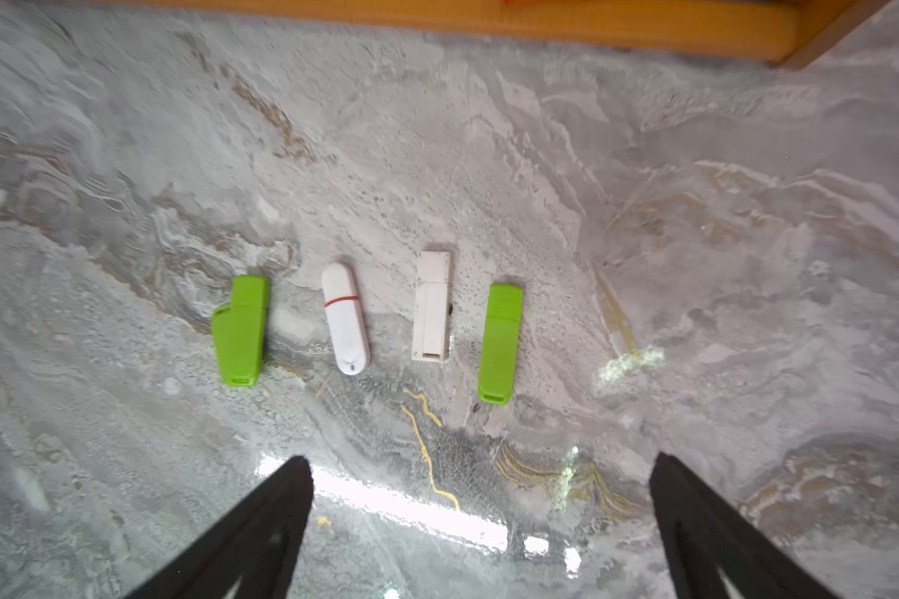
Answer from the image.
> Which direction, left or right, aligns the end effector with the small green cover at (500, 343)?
My answer: right.
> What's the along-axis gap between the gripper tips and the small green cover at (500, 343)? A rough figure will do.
Around 4 inches forward.
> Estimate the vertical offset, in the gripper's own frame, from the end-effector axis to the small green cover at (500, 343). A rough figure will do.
The gripper should go 1 inch down.
